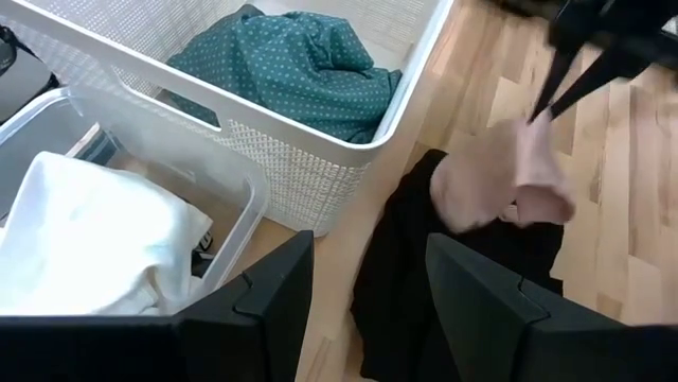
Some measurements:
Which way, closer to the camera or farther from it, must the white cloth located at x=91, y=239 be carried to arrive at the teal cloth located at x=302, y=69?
farther
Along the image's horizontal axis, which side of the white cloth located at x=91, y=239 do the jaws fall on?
right
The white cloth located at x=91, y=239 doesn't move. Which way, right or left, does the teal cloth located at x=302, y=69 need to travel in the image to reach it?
left
